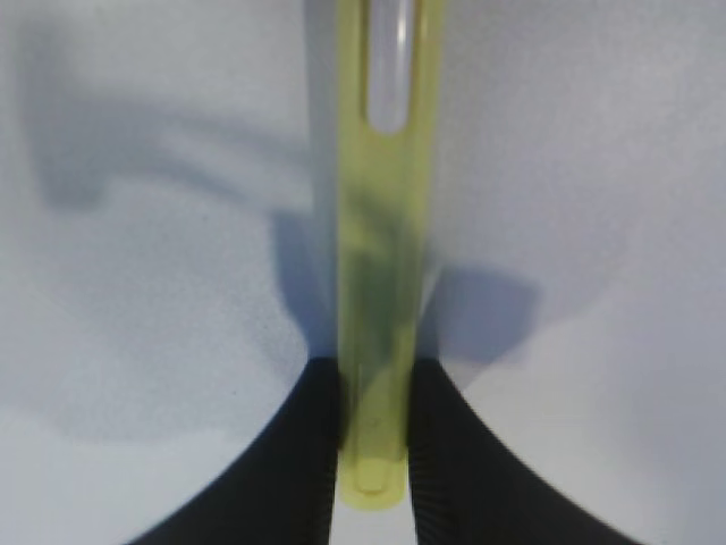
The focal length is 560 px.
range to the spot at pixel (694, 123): 3.7 in.
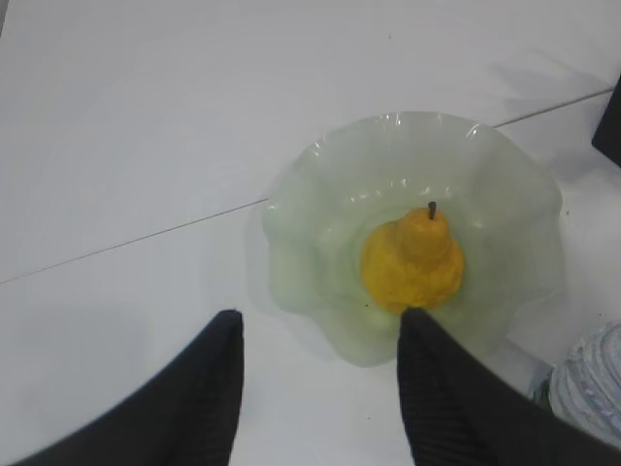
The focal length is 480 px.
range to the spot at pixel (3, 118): 24.5 in.
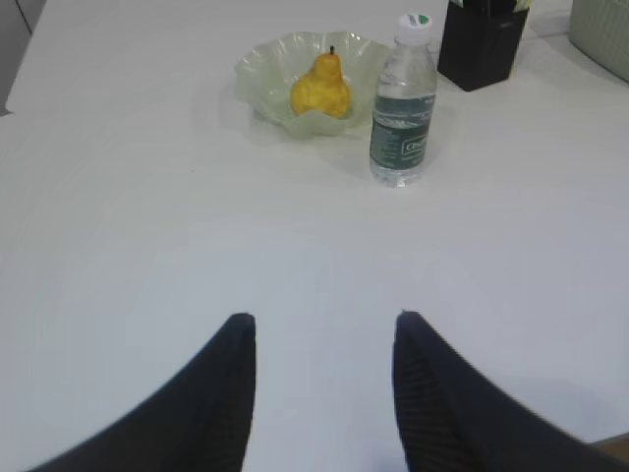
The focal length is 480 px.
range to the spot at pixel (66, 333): 16.9 in.
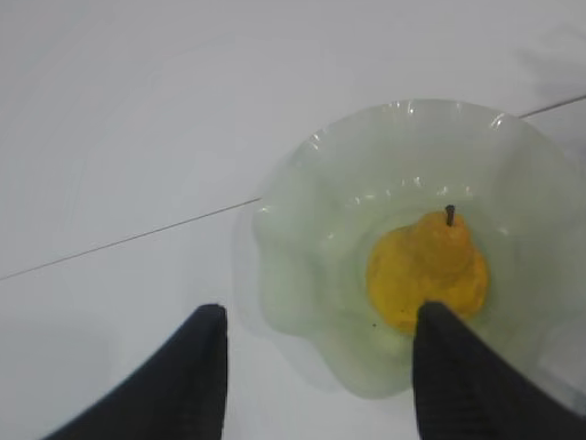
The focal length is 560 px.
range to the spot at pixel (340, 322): 15.0 in.
